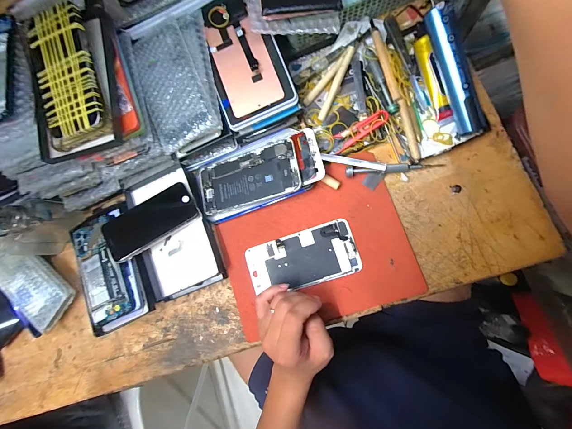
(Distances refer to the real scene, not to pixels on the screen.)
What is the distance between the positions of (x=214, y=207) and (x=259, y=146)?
113 millimetres

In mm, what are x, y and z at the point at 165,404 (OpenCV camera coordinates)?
(-483, 766, 1079)

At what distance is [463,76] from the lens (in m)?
0.322

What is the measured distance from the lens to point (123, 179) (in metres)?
0.414

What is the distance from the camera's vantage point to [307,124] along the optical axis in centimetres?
39.7

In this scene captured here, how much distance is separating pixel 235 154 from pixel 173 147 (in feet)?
0.289

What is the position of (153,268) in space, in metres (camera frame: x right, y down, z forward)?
(-0.192, 0.078, 0.389)

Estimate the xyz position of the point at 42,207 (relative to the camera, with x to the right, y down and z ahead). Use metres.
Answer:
(-0.358, -0.011, 0.394)

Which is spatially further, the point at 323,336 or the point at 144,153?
the point at 144,153

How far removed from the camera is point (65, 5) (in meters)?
0.292

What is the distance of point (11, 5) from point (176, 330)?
0.499 metres

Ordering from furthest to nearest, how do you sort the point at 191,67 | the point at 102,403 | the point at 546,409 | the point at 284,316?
the point at 102,403 → the point at 546,409 → the point at 191,67 → the point at 284,316

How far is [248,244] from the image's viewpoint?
398 mm

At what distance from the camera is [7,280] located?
1.388 ft

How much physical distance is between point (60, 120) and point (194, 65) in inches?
6.70

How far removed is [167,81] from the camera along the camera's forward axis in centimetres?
35.7

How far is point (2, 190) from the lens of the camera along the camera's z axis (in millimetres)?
391

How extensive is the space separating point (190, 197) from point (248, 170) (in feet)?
0.306

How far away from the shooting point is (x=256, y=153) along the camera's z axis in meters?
0.389

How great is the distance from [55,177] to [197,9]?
292 millimetres

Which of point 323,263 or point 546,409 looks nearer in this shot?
point 323,263

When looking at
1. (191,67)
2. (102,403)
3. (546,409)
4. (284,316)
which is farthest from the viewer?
(102,403)

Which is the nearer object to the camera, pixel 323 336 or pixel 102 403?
pixel 323 336
